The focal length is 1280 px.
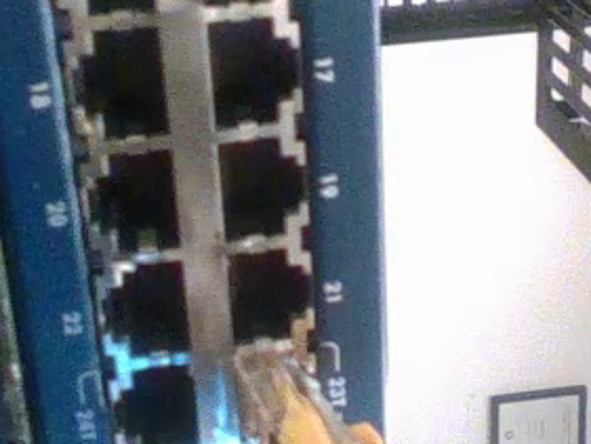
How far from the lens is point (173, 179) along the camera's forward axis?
0.477 ft

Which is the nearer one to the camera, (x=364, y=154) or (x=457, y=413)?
(x=364, y=154)

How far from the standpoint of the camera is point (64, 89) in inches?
5.46

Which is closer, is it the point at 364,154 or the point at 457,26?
the point at 364,154

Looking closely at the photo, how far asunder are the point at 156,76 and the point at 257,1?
0.014 metres

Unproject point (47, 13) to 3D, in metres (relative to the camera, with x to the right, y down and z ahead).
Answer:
(-0.026, -0.022, 0.135)

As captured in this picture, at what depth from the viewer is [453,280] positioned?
146.74 inches

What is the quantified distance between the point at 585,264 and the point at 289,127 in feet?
12.291

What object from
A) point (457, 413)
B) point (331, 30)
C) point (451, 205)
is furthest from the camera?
point (457, 413)

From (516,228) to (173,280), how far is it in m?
3.556

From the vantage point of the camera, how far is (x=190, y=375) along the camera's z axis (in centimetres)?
15.6

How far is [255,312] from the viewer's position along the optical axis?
0.155 m

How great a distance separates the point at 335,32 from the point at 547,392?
3.987 meters

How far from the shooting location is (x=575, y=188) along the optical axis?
3599 mm

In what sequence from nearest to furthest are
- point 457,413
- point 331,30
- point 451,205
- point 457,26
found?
1. point 331,30
2. point 457,26
3. point 451,205
4. point 457,413

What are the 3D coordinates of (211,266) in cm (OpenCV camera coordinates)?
(-1.0, 0.5, 15.0)

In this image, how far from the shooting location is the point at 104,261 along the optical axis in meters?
0.148

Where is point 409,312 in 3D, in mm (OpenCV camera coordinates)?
(336, 268, 3772)

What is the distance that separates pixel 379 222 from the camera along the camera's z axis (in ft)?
0.497

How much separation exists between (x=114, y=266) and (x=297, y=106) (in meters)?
0.028

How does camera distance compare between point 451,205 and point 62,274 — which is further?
point 451,205

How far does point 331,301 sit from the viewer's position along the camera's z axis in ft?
0.507

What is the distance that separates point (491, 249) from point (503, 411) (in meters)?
0.650
